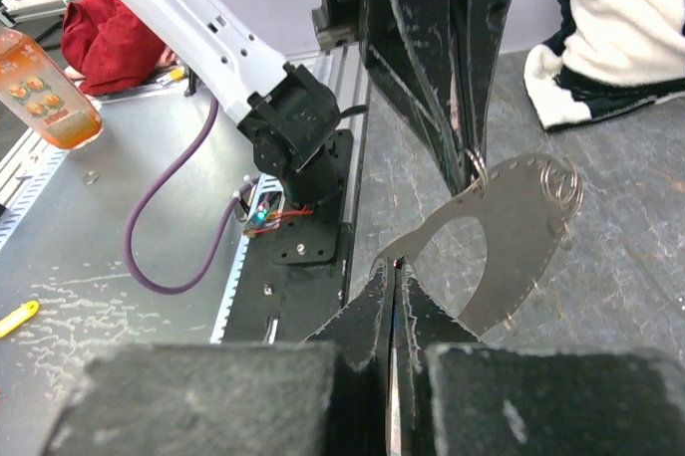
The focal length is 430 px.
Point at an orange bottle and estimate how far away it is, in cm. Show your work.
Pixel: (21, 75)
Opposite edges: (9, 107), (53, 62)
Span in pixels = √((53 - 9)² + (107 - 62)²) = 63 px
Physical span ≈ 8.1 cm
Depth = focal length × physical span / span in pixels = 430 × 8.1 / 63 = 55.3 cm
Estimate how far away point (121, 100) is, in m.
0.720
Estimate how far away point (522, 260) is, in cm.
23.9
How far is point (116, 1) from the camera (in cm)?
77.5
